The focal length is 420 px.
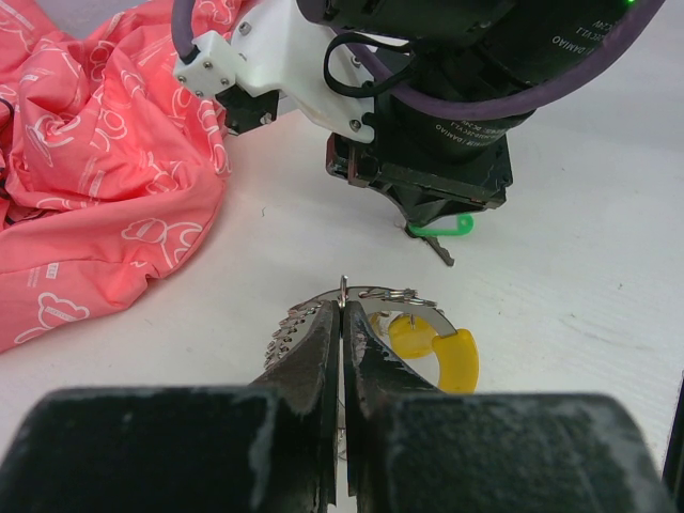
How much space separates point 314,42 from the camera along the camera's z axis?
177mm

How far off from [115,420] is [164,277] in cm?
30.8

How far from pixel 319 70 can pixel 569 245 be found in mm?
215

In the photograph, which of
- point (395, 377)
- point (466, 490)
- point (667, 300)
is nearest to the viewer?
point (466, 490)

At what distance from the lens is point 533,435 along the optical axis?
0.102ft

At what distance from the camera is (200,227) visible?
1.032 feet

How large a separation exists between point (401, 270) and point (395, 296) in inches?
5.51

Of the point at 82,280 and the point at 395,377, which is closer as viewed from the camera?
the point at 395,377

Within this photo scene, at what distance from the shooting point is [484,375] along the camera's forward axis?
253mm

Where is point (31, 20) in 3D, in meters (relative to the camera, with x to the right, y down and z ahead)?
(-0.362, -0.268, 0.473)

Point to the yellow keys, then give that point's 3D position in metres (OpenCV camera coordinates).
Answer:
(454,361), at (0.047, 0.047, 0.185)

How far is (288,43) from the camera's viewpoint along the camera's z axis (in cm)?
16.8

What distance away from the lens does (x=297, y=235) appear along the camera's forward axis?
0.33 metres

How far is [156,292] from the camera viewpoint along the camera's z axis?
319 mm

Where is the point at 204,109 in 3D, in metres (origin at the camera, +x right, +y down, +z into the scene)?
(-0.115, -0.116, 0.330)

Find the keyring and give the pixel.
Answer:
(402,292)

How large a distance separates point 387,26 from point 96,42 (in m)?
0.38

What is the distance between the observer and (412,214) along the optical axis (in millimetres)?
285

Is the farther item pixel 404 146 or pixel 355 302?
pixel 404 146
